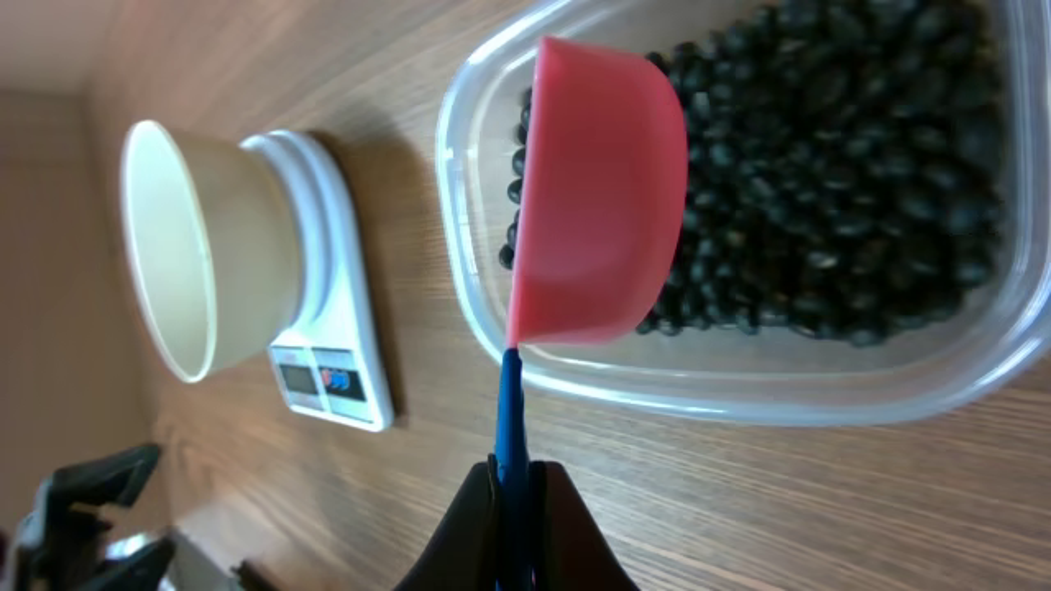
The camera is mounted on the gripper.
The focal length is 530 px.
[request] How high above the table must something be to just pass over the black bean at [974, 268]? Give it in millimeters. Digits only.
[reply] 46
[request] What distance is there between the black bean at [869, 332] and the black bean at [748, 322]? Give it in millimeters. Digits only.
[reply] 36
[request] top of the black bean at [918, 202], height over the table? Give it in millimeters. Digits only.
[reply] 40
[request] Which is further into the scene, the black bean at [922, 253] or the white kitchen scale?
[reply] white kitchen scale
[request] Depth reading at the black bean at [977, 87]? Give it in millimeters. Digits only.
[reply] 115
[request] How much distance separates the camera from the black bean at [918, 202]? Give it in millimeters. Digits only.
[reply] 127
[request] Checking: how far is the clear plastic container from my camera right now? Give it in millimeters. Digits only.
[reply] 113
